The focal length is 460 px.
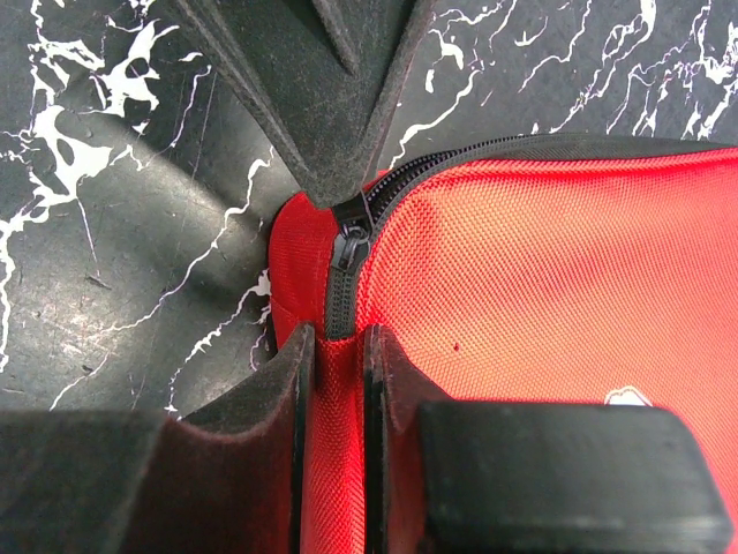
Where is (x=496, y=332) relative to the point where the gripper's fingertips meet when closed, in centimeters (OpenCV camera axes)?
(5.3, 0.1, 1.1)

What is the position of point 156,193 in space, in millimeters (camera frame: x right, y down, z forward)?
(-89, -37, 188)

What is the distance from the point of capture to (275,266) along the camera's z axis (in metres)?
0.194

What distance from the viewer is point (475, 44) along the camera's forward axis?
0.237 m

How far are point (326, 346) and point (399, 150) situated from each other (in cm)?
13.1

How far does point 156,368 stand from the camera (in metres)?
0.198

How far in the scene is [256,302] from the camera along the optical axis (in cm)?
21.1

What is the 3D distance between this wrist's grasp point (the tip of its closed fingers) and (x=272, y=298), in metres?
0.063

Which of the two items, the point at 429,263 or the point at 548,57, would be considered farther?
the point at 548,57

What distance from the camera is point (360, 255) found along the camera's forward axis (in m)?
0.127

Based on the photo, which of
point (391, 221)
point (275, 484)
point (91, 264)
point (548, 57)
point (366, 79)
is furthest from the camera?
point (548, 57)

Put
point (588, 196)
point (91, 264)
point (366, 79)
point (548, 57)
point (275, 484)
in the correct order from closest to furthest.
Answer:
point (275, 484), point (366, 79), point (588, 196), point (91, 264), point (548, 57)

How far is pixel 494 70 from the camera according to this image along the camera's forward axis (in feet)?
0.802

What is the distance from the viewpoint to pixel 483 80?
0.796 ft

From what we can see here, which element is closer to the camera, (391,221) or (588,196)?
(391,221)

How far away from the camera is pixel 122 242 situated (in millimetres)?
186

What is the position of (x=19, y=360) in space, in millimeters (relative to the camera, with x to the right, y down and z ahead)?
(-139, 31, 177)

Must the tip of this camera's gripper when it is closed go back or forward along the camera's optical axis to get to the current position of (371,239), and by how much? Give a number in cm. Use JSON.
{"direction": "back", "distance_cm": 2.1}

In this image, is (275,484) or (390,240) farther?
(390,240)

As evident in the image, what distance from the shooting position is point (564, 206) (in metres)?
0.150

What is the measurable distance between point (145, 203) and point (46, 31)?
0.069 m

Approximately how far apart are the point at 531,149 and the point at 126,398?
0.620ft

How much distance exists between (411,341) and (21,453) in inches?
4.99

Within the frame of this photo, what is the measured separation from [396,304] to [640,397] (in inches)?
4.49

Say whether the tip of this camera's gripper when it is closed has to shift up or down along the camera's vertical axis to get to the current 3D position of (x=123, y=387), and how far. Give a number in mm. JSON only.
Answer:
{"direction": "down", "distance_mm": 29}

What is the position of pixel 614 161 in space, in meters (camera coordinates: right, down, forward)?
(0.083, -0.041, 0.152)

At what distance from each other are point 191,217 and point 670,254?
0.636ft
